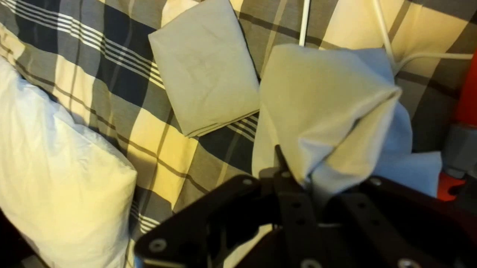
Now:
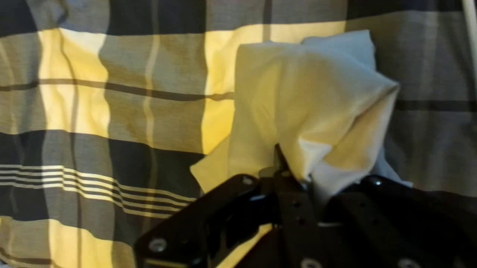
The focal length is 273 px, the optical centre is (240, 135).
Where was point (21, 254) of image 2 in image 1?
[35, 75]
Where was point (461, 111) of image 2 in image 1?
[293, 37]
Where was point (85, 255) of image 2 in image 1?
[76, 84]
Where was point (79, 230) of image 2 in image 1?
[75, 66]
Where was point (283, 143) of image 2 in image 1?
moved
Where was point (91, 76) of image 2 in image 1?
out of view
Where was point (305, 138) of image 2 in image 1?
moved
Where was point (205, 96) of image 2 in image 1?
out of view
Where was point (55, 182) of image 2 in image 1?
[65, 28]
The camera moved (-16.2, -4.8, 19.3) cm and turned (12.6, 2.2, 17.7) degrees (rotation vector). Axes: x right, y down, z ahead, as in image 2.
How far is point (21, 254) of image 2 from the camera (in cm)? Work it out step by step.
In image 1: (35, 75)
Lens distortion: small
With the camera's turn undone = (35, 75) rotated by (-12.6, -2.2, -17.7) degrees = (18, 203)
Shift in y = 203 - 254 = -51 px
Pixels from centre = 203 - 135 = 68 px
Depth = (focal length * move down - pixels from centre * move ahead) / shift = (273 * (-4.8) - 68 * 19.3) / (-51) = (-1310.4 - 1312.4) / (-51) = -2622.8 / (-51) = 51.4 cm
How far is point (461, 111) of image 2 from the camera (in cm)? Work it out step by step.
In image 1: (293, 37)
Lens distortion: small
With the camera's turn undone = (293, 37) rotated by (-12.6, -2.2, -17.7) degrees = (258, 91)
Shift in x = 258 - 461 = -203 px
Pixels from centre = 258 - 240 = 18 px
Depth = (focal length * move right - pixels from centre * move ahead) / shift = (273 * (-16.2) - 18 * 19.3) / (-203) = (-4422.6 - 347.4) / (-203) = -4770 / (-203) = 23.5 cm
